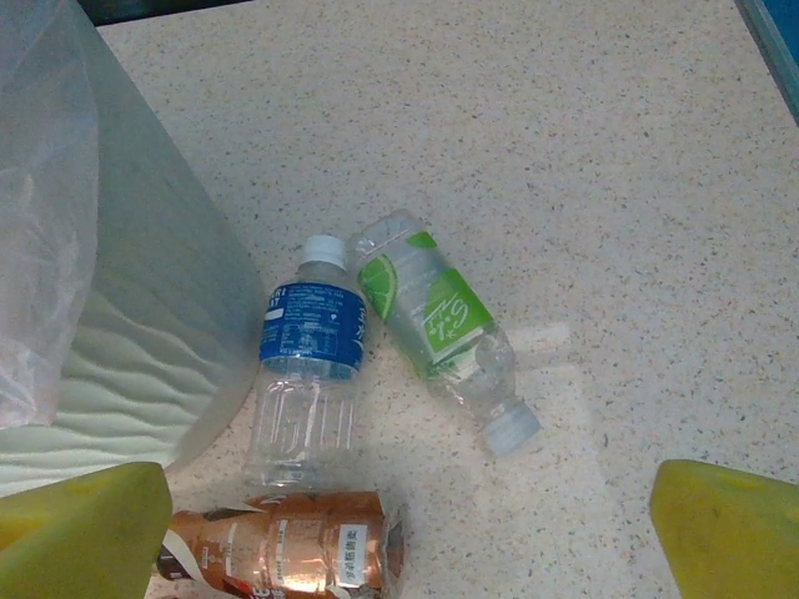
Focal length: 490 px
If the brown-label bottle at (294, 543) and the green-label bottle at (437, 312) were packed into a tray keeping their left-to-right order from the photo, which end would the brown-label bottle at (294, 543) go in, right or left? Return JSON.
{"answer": "left"}
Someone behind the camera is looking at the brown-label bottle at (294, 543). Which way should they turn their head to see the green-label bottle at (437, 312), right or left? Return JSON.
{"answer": "right"}
